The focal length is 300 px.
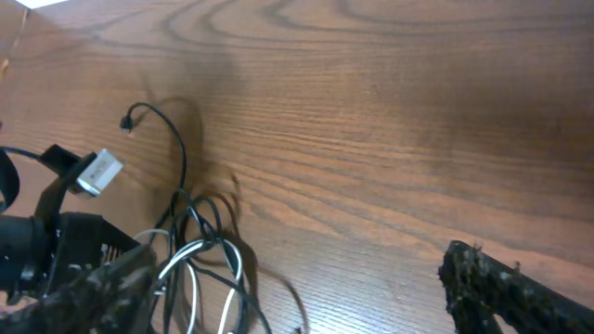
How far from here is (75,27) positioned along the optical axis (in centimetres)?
59.3

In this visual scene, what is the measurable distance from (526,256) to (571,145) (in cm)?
8.7

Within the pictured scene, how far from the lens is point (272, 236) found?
0.988 ft

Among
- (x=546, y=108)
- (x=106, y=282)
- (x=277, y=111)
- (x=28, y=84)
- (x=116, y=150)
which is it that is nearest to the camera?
(x=106, y=282)

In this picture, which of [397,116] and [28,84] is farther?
[28,84]

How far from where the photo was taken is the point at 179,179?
37.3 centimetres

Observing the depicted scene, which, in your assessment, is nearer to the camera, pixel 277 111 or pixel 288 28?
pixel 277 111

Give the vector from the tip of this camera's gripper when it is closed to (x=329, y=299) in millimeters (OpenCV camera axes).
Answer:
(32, 82, 168)

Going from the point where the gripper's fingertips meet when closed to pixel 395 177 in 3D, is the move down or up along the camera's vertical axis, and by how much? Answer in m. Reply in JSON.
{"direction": "up", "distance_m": 0.024}

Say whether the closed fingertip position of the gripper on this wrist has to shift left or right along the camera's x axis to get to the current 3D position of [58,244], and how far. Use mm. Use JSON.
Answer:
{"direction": "left", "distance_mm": 182}

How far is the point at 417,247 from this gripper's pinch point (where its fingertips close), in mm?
182

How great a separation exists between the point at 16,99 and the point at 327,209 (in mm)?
734

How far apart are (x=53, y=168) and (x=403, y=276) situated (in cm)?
32.7

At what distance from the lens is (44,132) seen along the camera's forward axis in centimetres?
54.9

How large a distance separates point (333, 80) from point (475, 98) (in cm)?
13.2

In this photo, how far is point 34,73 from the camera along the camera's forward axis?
62.5 centimetres

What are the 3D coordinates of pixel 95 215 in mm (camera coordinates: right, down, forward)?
(-170, 43, 256)

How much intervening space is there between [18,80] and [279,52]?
65.9cm

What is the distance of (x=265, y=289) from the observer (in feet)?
0.954

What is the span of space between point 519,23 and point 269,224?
283 millimetres

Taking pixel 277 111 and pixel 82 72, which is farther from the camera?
pixel 82 72

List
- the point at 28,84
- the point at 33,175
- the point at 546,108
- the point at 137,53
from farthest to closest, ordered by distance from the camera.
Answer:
1. the point at 28,84
2. the point at 33,175
3. the point at 137,53
4. the point at 546,108

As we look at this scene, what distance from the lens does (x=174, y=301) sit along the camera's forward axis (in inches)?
13.12

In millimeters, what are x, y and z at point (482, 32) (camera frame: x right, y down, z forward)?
(164, -117, 260)

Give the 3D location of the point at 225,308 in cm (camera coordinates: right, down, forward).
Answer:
(-7.0, 14.5, 30.5)

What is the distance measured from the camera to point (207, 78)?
0.395 metres

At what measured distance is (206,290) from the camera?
0.319 metres
